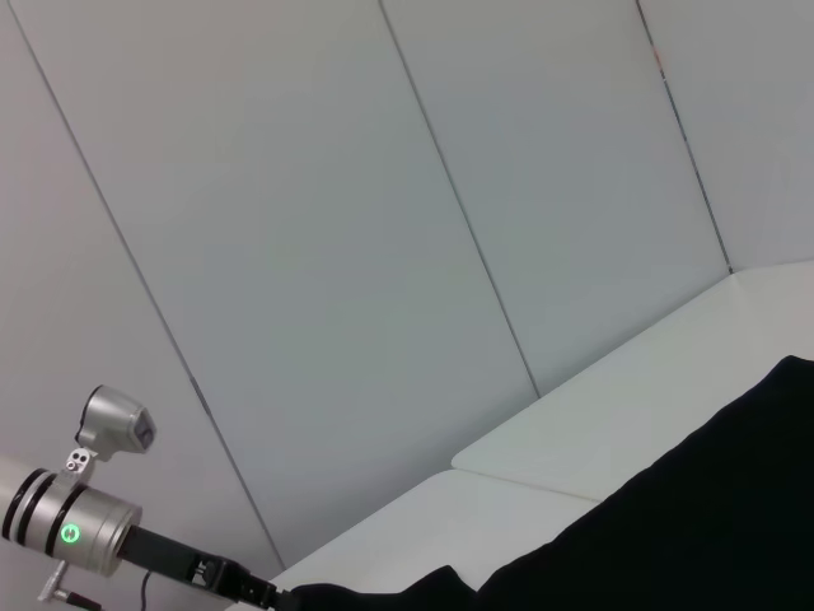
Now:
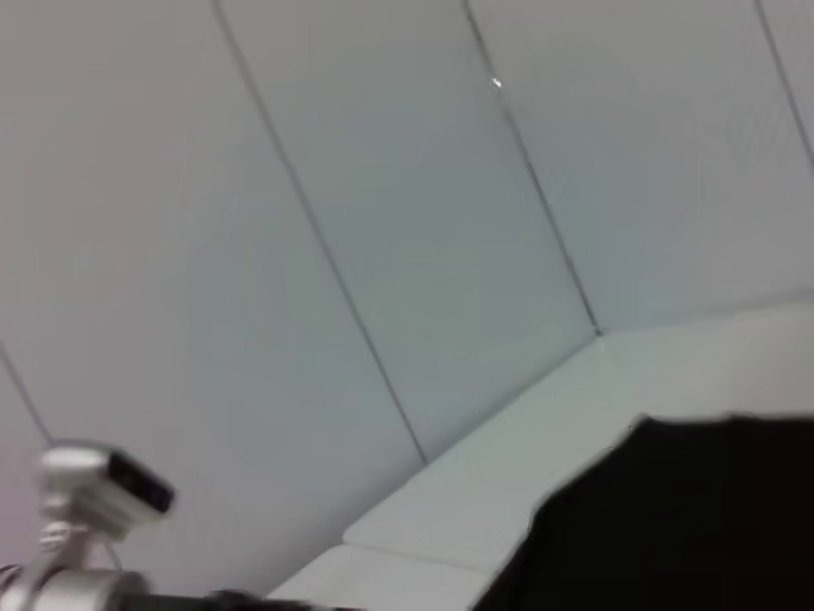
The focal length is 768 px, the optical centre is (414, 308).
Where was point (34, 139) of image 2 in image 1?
[164, 44]
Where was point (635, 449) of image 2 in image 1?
[780, 391]
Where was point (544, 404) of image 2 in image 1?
[671, 342]
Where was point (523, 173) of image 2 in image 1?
[661, 94]
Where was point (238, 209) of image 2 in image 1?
[360, 123]
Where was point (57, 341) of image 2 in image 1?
[184, 250]
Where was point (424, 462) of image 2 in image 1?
[536, 395]
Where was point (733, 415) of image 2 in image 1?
out of view
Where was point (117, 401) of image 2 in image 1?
[239, 312]
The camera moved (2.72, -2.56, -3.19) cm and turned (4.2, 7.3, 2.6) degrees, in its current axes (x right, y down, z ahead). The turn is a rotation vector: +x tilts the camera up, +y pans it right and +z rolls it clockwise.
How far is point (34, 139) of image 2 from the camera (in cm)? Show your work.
Match in image 1: (164, 44)
Lens distortion: small
Without the rotation = (164, 44) rotated by (-4.2, -7.3, -2.6) degrees = (46, 108)
Disparity in y = 108 - 139 = -31 px
Pixels from centre = 108 - 308 = -200 px
Depth = (focal length * move down - pixels from centre * move ahead) / disparity = (768 * (-2.56) - (-200) * (-3.19)) / (-31) = (-1966.08 - 638) / (-31) = -2604.08 / (-31) = 84.0 cm
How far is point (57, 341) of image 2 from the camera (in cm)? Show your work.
Match in image 1: (184, 250)
Lens distortion: small
Without the rotation = (184, 250) rotated by (-4.2, -7.3, -2.6) degrees = (72, 318)
Disparity in y = 318 - 341 = -23 px
Pixels from centre = 318 - 308 = 10 px
Depth = (focal length * move down - pixels from centre * move ahead) / disparity = (768 * (-2.56) - 10 * (-3.19)) / (-23) = (-1966.08 - (-31.9)) / (-23) = -1934.18 / (-23) = 84.1 cm
